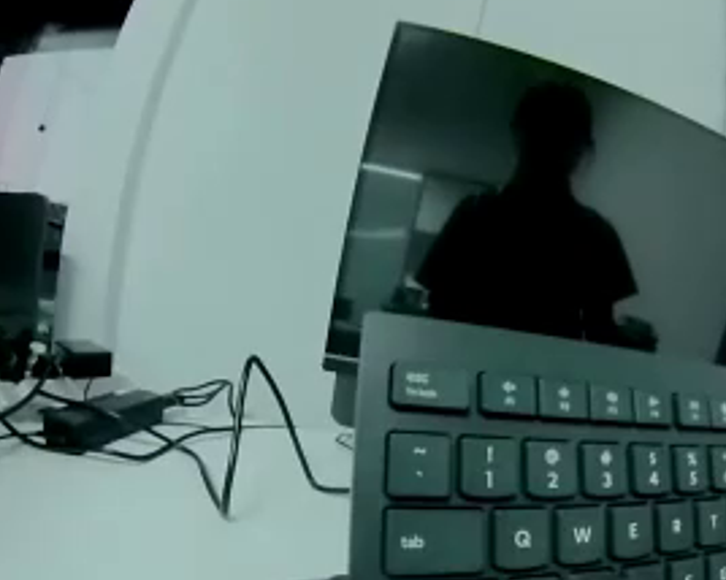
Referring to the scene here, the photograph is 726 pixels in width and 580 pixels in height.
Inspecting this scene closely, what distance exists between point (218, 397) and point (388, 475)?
0.512 meters

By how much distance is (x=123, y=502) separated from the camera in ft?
0.893

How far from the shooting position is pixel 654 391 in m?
0.094

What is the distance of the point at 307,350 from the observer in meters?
0.604

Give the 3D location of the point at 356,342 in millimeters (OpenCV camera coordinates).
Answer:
(-7, 50, 392)

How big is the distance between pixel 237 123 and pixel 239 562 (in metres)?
0.599

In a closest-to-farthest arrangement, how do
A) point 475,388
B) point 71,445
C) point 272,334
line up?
point 475,388, point 71,445, point 272,334

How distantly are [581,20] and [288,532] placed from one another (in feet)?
2.911

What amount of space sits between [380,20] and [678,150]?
0.497 metres

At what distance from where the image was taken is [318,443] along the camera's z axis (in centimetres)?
45.4

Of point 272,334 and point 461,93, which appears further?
point 272,334

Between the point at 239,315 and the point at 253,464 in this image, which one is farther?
the point at 239,315

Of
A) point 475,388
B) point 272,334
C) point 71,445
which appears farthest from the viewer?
point 272,334

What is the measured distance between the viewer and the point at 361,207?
15.71 inches

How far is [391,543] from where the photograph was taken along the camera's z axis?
8.2 cm

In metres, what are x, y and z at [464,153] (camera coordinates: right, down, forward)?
(0.095, -0.137, 0.396)

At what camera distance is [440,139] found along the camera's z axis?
398 mm

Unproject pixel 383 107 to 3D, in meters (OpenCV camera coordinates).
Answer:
(0.015, -0.180, 0.403)

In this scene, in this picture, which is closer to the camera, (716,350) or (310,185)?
(716,350)

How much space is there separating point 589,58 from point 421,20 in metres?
0.295

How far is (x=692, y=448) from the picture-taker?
0.088 m

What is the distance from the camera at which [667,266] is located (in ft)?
1.227

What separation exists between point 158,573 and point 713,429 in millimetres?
285
